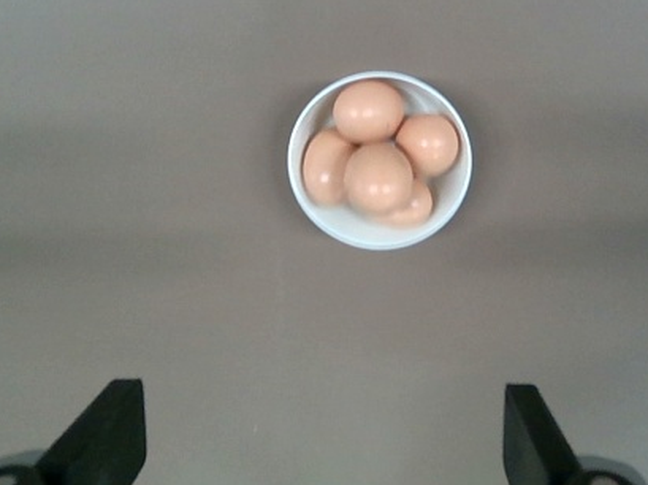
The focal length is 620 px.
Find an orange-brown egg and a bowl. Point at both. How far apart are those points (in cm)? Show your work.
Orange-brown egg: pixel (328, 151), depth ≈ 39.9 cm
Bowl: pixel (350, 227), depth ≈ 41.9 cm
Difference in the image plane ≈ 5.3 cm
Depth difference = 41.9 - 39.9 = 2.0 cm
Distance = √(difference in the image plane² + depth difference²) = √(5.3² + 2.0²) = 5.7 cm
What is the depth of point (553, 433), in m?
0.12
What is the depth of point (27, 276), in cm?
48.5
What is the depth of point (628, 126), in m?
0.43
